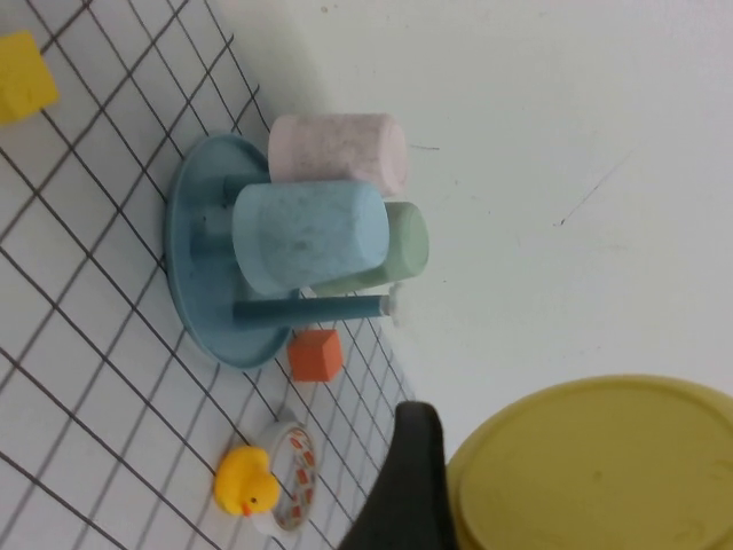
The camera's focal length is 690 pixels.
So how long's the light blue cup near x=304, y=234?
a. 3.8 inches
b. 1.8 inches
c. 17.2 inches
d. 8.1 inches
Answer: a
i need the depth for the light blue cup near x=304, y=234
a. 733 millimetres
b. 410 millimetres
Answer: b
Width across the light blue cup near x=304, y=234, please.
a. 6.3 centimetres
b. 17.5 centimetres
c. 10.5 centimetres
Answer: a
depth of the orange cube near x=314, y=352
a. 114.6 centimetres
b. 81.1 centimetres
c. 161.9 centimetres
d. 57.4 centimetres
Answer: d
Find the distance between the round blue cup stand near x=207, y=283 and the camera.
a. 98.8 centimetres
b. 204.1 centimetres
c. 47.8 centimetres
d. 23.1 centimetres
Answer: c
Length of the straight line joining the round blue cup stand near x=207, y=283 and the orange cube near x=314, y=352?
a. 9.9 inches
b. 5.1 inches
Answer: b
